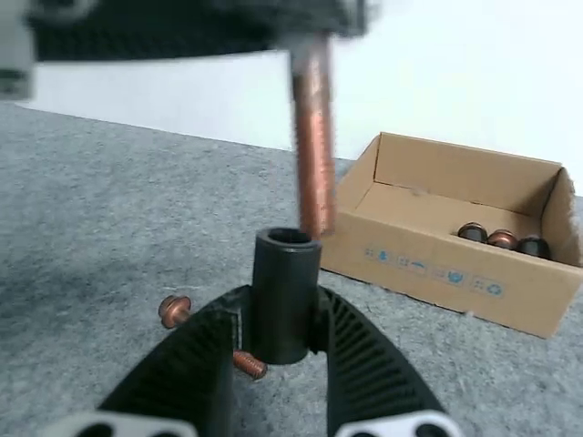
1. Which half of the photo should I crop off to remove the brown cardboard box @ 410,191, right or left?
Right.
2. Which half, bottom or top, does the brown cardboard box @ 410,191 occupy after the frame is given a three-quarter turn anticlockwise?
Bottom.
